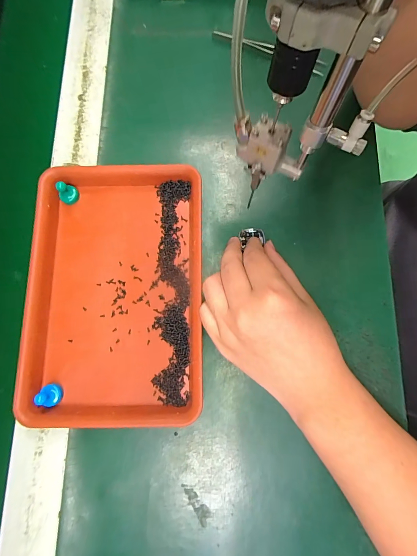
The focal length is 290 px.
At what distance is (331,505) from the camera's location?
244 mm

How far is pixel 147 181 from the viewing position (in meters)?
0.29

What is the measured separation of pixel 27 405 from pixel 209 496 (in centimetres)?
17.1

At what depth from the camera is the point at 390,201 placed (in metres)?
0.33

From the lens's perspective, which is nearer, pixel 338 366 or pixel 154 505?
pixel 338 366

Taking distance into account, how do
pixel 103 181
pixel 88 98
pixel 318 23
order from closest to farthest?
pixel 318 23, pixel 103 181, pixel 88 98

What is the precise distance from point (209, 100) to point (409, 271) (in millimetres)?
286

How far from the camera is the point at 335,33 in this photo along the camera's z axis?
12.1 cm

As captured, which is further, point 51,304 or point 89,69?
point 89,69

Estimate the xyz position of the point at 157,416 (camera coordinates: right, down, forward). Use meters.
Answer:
(-0.042, 0.116, 0.244)

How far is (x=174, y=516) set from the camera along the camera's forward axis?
0.24m

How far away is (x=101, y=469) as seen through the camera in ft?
0.81

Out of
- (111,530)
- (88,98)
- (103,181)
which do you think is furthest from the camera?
(88,98)

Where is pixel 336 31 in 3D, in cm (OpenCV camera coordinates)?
(5.3, -10.3, 12.1)

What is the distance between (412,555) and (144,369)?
23.0cm

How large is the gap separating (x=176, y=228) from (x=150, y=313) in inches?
3.44

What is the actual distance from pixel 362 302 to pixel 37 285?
0.31 meters

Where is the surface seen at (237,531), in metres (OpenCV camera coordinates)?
(0.024, 0.209, 0.240)

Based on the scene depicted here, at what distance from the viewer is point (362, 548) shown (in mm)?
238

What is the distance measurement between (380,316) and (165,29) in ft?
1.30

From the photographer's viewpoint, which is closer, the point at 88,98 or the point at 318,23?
the point at 318,23

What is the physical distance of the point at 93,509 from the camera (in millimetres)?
242

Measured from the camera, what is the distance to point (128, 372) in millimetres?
264
